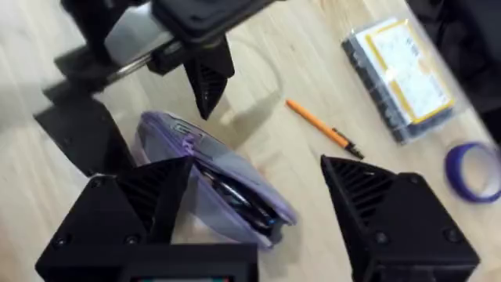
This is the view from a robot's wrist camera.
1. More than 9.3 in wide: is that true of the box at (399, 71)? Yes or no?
no
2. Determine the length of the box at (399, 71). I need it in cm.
approx. 18.8 cm
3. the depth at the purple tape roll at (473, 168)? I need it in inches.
approx. 18.3 in
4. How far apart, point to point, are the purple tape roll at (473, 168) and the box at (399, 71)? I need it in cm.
approx. 20.1 cm
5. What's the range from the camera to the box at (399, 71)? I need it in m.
approx. 0.450 m
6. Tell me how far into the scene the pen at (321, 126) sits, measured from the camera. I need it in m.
approx. 0.434 m
